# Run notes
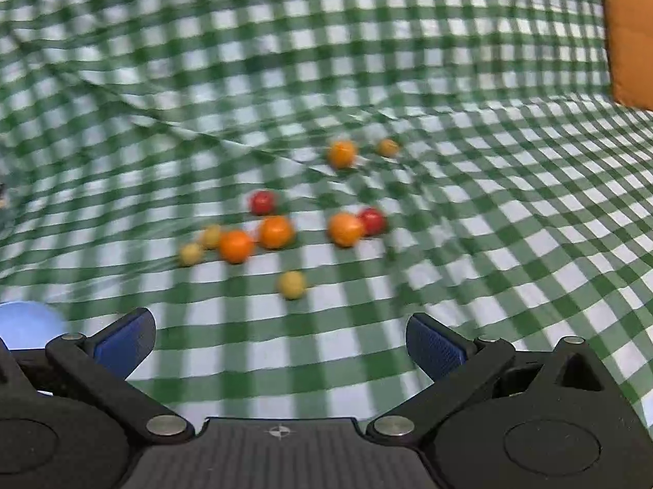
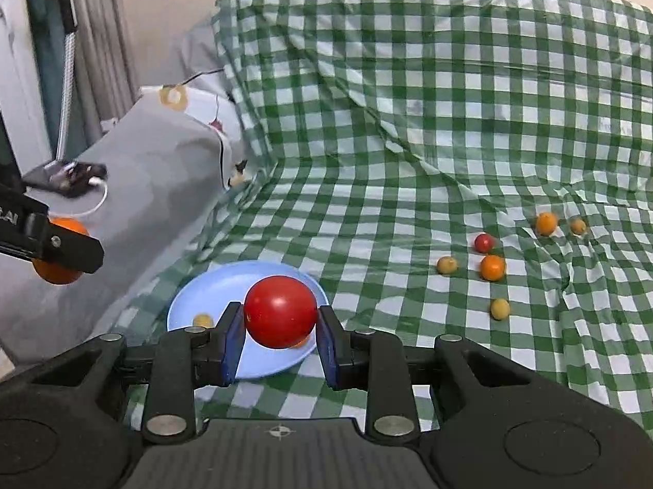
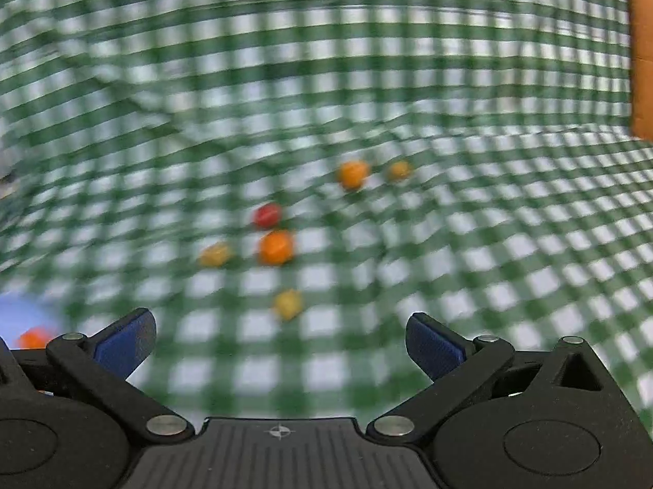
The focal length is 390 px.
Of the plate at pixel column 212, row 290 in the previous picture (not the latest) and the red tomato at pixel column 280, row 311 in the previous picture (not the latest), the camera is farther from the plate.
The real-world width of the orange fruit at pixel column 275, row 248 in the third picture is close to 38 mm.
